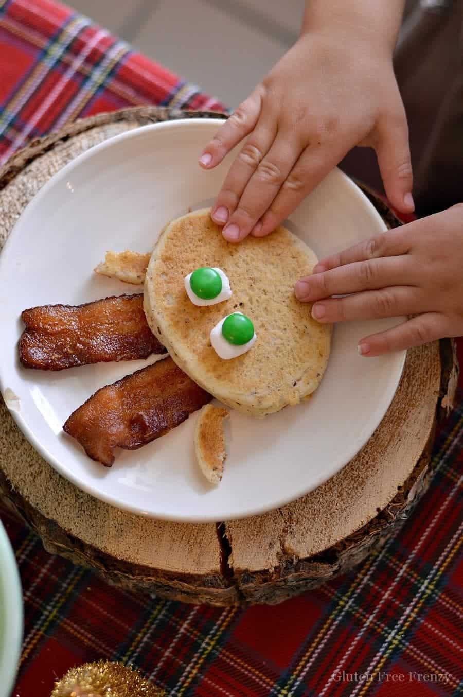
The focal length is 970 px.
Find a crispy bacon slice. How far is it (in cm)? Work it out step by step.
Pixel: (135, 411)
Endpoints: (76, 438), (195, 383)
Apparent span = √((195 − 76)² + (438 − 383)²) = 131 px
True span ≈ 5.6 cm
Distance from the camera = focal length × true span / apparent span = 970 × 5.6 / 131 = 41.5 cm
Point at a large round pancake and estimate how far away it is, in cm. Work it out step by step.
Pixel: (254, 297)
Endpoints: (167, 226), (304, 396)
Apparent span = √((304 − 167)² + (396 − 226)²) = 218 px
True span ≈ 9.5 cm
Distance from the camera = focal length × true span / apparent span = 970 × 9.5 / 218 = 42.3 cm
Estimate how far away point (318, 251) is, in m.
0.449
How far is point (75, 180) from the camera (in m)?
0.438
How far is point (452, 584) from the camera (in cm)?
46.8
